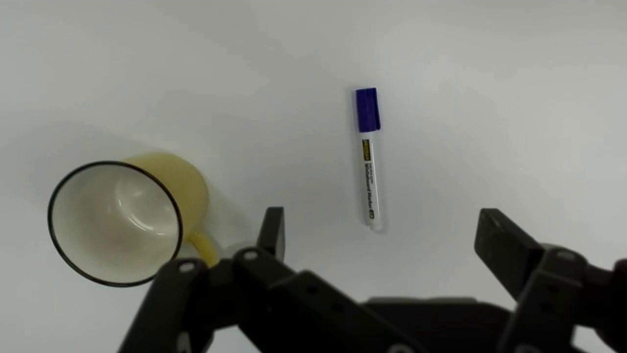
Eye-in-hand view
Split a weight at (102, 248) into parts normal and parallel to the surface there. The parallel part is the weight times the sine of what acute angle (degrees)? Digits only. 88
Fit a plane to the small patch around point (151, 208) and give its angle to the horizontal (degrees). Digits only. 2
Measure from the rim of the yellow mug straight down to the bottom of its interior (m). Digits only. 0.082
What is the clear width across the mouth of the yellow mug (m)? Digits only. 0.091
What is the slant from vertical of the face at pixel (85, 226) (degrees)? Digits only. 3
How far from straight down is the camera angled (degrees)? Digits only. 14
